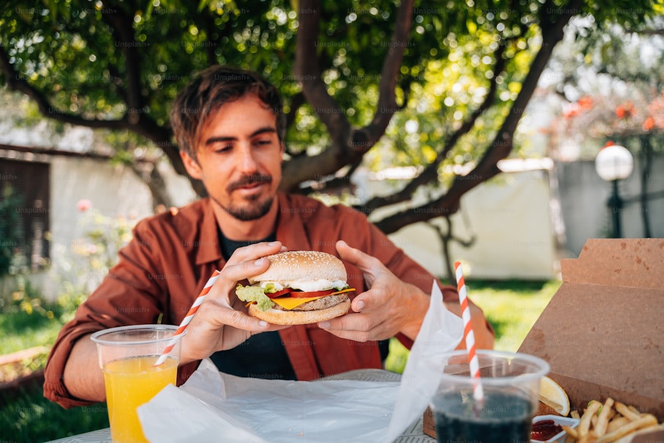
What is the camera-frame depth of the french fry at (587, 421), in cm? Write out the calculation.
Edge pixels: (598, 401), (577, 442)
Physical size across the line of sight: about 3.3 cm
Size in pixels = sqrt((598 - 577)^2 + (442 - 401)^2) = 46 px
Focal length: about 600 px
Depth = focal length * physical size / size in pixels = 600 * 3.3 / 46 = 43.0 cm
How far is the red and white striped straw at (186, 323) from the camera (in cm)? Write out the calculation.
Edge pixels: (219, 270), (158, 365)
Physical size across the line of sight: about 9.4 cm
Size in pixels = sqrt((219 - 158)^2 + (365 - 270)^2) = 113 px
Depth = focal length * physical size / size in pixels = 600 * 9.4 / 113 = 49.9 cm
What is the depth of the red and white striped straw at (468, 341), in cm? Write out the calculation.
Edge pixels: (457, 261), (479, 403)
Physical size across the line of sight: about 10.0 cm
Size in pixels = sqrt((479 - 457)^2 + (403 - 261)^2) = 144 px
Depth = focal length * physical size / size in pixels = 600 * 10.0 / 144 = 41.7 cm
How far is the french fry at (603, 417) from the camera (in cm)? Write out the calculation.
Edge pixels: (609, 398), (597, 438)
Physical size across the line of sight: about 3.0 cm
Size in pixels = sqrt((609 - 597)^2 + (438 - 398)^2) = 42 px
Depth = focal length * physical size / size in pixels = 600 * 3.0 / 42 = 42.9 cm
